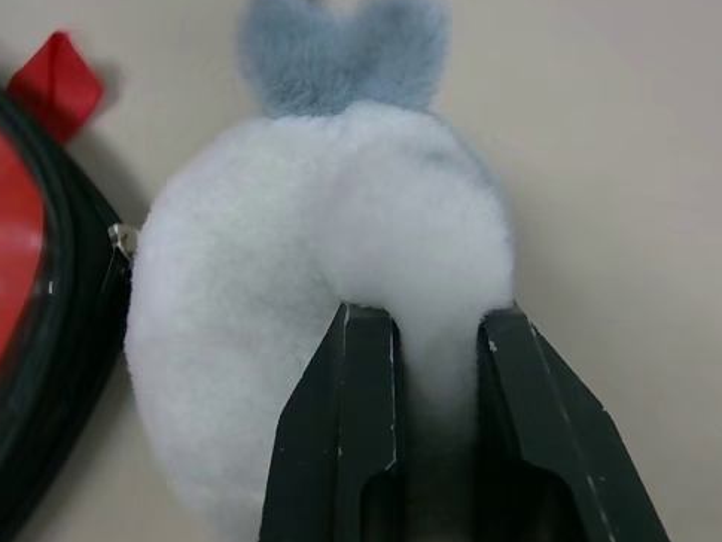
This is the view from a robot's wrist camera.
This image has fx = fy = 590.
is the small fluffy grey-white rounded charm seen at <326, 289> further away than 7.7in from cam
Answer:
no
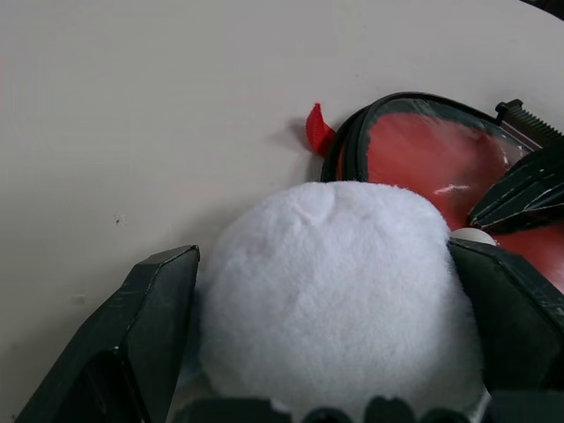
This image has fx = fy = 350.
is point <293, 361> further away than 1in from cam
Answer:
yes
